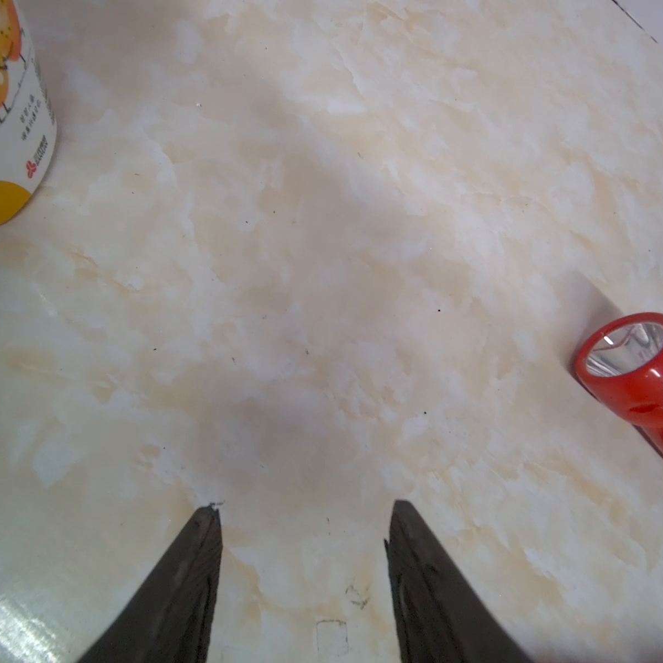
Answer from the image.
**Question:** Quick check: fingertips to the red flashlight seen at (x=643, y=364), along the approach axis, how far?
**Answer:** Still 2.9 inches.

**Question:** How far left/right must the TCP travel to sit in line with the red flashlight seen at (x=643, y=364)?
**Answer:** That's 5.9 inches right.

